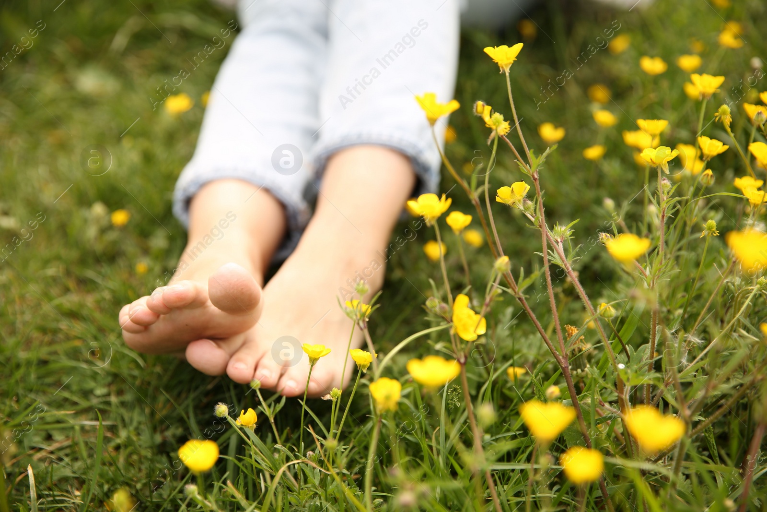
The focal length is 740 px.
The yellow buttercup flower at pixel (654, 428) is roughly 2.5 centimetres across.
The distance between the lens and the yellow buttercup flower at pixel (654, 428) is 31.5 centimetres.
